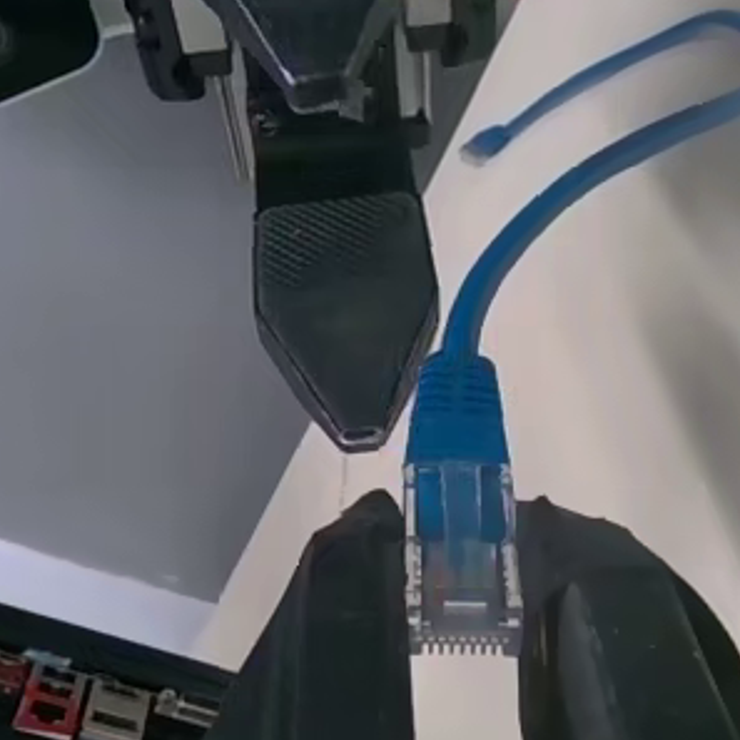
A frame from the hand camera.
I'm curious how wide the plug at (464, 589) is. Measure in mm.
11 millimeters
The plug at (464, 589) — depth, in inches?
3.5 inches
